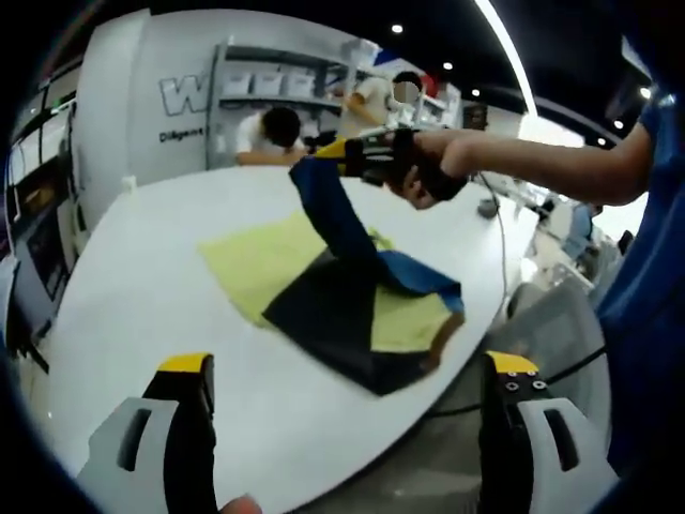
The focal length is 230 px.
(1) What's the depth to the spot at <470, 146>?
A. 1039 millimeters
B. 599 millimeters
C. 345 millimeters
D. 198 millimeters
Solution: D. 198 millimeters
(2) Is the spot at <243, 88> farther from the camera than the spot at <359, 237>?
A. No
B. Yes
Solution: B. Yes
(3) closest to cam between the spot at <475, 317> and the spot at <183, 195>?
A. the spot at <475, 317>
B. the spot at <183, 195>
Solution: A. the spot at <475, 317>
